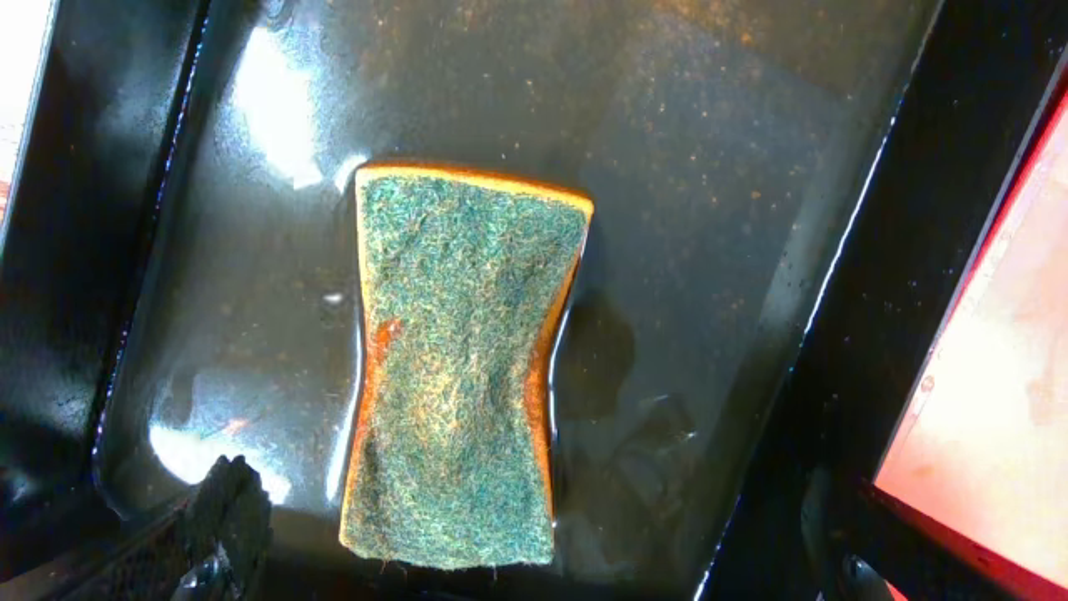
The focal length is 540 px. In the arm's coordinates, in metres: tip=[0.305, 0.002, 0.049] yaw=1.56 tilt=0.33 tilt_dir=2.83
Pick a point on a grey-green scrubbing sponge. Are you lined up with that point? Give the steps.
Grey-green scrubbing sponge: pixel (418, 481)
Going straight down, the gripper lands at: (515, 418)
Gap right in the picture ≈ -0.024 m
Gap up in the picture ≈ -0.013 m
Picture right, in the arm's axes = (cos(yaw), sin(yaw)) = (cos(1.56), sin(1.56)) = (0.011, 1.000)
Picture up, in the arm's axes = (-sin(yaw), cos(yaw)) = (-1.000, 0.011)
Move = gap right · picture right + gap up · picture up = -0.024 · (0.011, 1.000) + (-0.013) · (-1.000, 0.011) = (0.013, -0.024) m
New position = tip + move = (0.305, 0.002) + (0.013, -0.024) = (0.318, -0.022) m
Length of the move = √(0.013² + (-0.024)²) = 0.027 m
Lined up (within 0.02 m)? 0.027 ≥ 0.02, so no
